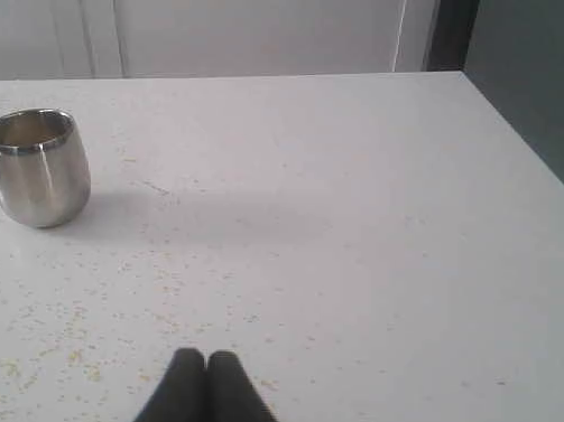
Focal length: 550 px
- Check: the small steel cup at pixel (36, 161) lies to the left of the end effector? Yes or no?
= yes
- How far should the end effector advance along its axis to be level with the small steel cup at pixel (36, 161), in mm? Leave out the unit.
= 295
